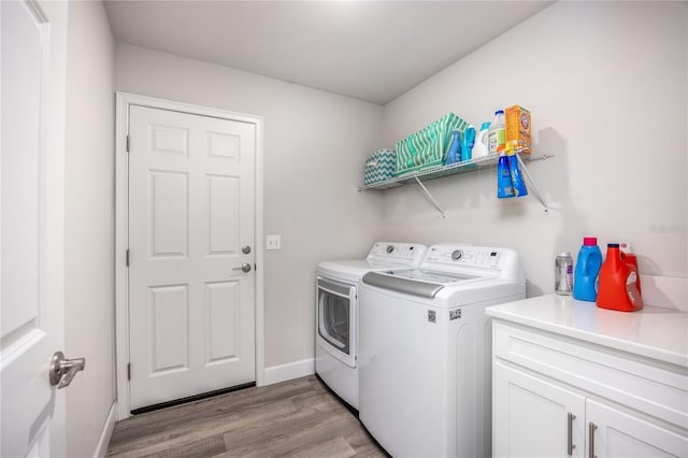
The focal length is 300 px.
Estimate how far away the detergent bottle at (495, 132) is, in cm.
166.0
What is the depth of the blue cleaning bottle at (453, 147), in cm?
192.5
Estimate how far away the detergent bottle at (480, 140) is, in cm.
177.9
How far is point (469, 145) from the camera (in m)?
1.88
